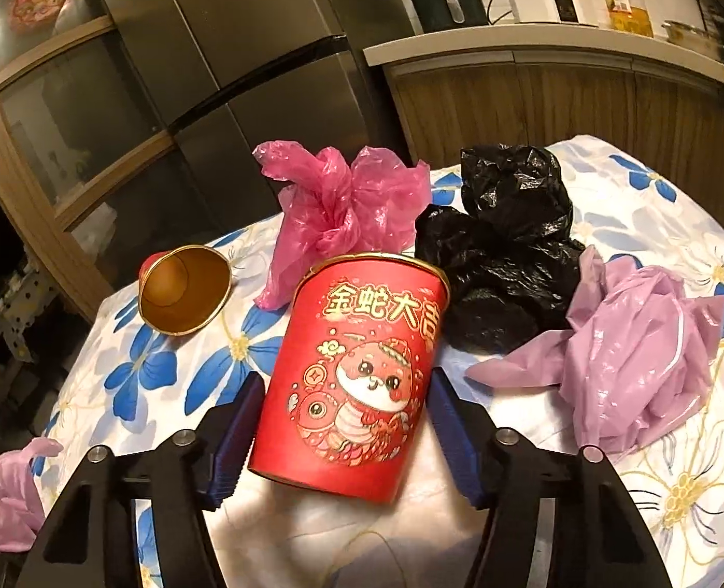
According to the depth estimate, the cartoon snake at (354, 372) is 10 centimetres from the camera.
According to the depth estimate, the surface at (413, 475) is 11 centimetres from the camera.
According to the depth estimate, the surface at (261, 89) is 63 centimetres from the camera.
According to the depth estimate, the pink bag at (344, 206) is 16 centimetres from the camera.
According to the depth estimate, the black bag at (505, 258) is 12 centimetres from the camera.
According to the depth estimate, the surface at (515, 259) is 12 centimetres from the camera.
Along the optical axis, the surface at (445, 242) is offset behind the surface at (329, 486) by 5 centimetres.
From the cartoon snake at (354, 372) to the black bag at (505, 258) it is 8 centimetres.
